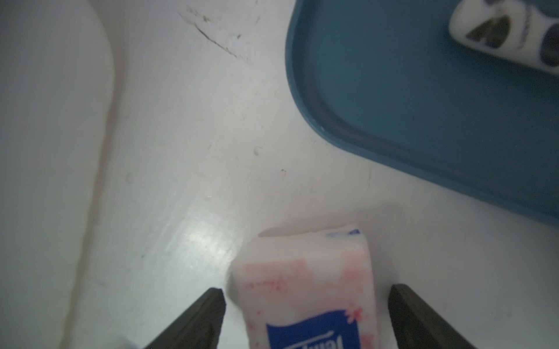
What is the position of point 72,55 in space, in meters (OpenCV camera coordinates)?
(-0.099, -0.053, 0.090)

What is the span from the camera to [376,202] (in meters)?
0.09

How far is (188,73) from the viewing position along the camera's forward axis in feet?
0.30

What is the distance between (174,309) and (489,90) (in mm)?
173

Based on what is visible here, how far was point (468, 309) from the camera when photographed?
0.298 ft

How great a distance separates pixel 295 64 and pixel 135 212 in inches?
4.01

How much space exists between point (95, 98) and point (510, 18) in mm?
167

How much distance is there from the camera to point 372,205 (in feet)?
0.29

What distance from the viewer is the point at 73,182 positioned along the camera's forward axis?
0.10 m

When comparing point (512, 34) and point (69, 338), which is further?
point (69, 338)

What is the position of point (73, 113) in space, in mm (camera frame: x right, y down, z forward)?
(-103, -30, 94)

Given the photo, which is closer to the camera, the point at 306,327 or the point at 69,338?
the point at 306,327

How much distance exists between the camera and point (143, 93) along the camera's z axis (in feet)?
0.30

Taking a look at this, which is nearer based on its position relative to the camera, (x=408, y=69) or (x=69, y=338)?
(x=408, y=69)

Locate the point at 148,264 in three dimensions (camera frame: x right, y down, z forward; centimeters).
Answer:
(-7.2, 4.1, 10.0)

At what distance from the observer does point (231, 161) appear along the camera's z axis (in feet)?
0.30

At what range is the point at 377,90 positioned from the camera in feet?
0.27

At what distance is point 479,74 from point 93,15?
16.8 centimetres

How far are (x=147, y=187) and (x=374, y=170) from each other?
10.9 cm

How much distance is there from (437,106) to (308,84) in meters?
0.05

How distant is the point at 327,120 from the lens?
0.274 ft
